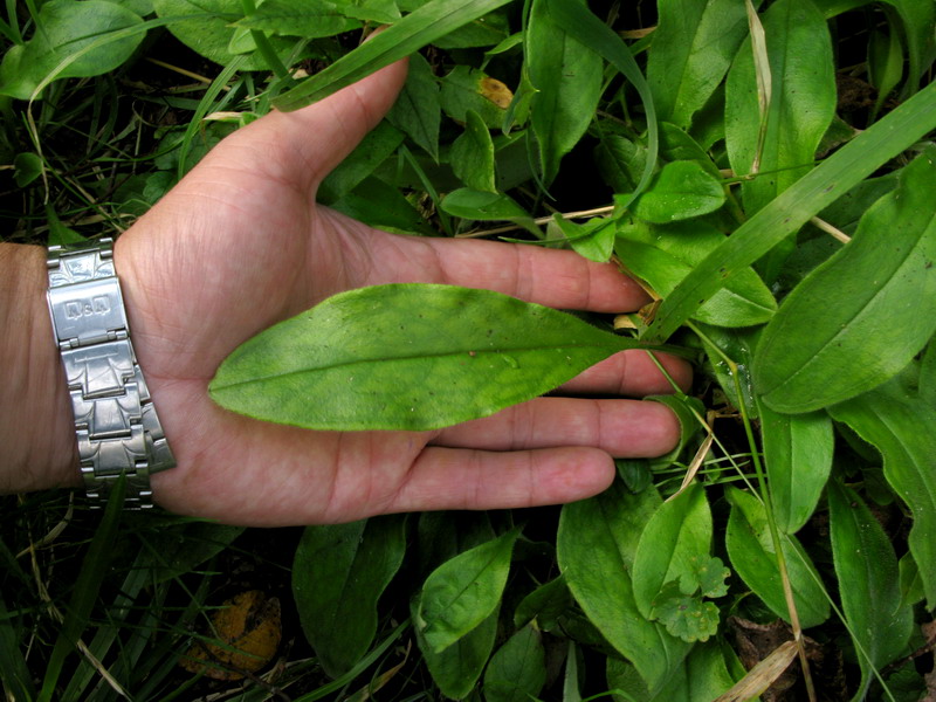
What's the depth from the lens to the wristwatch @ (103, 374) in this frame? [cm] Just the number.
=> 38.1
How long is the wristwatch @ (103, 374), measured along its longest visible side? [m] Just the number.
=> 0.078
